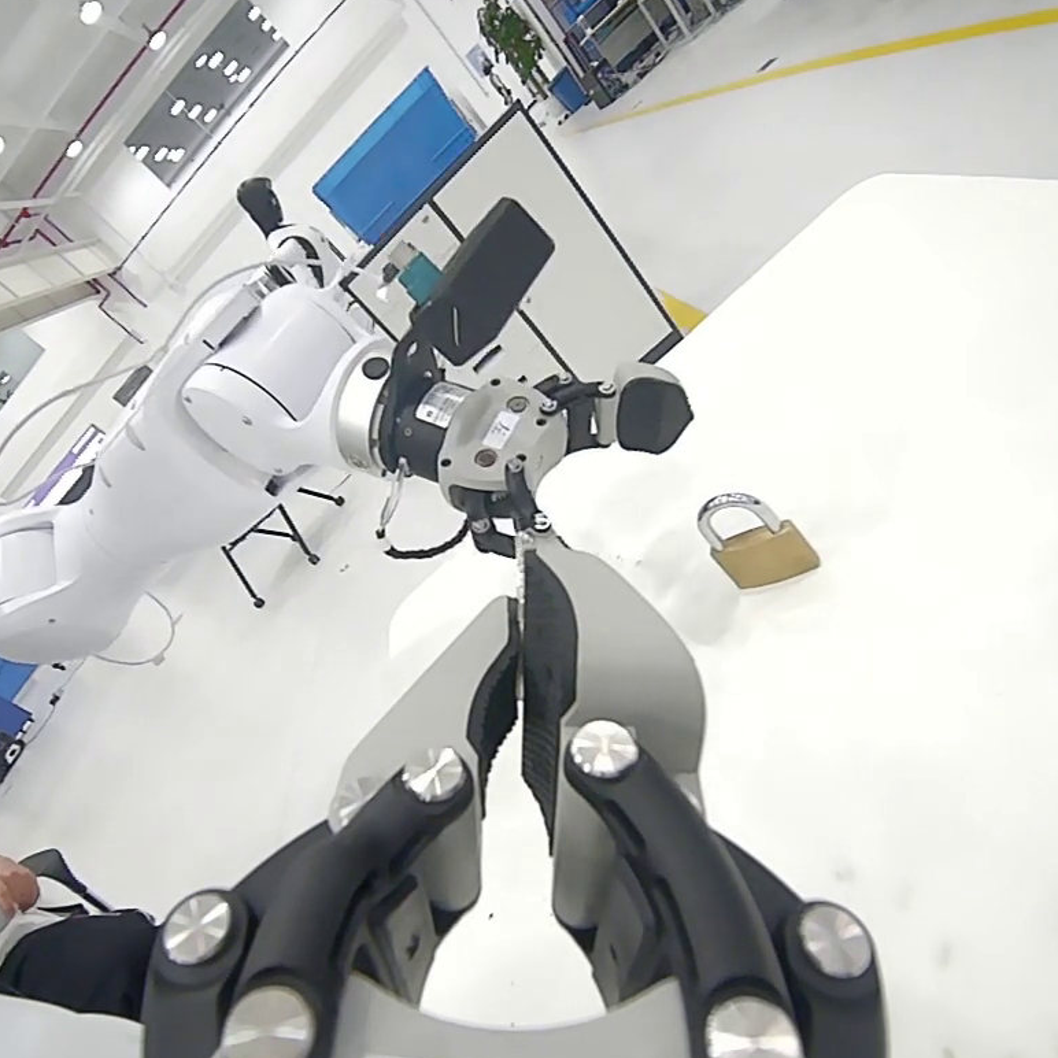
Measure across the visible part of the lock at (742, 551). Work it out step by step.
Real span: about 4.1 cm
Edges: (722, 570), (781, 518)
Span in pixels = sqrt((781 - 722)^2 + (570 - 518)^2) = 79 px
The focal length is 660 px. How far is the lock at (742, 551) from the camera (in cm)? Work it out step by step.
Depth = focal length * real span / span in pixels = 660 * 4.1 / 79 = 34.3 cm
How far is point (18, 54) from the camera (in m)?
3.800
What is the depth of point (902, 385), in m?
0.359
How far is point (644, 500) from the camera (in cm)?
47.8
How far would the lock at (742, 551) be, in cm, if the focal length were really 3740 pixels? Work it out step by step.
Depth = focal length * real span / span in pixels = 3740 * 4.1 / 79 = 194.1 cm
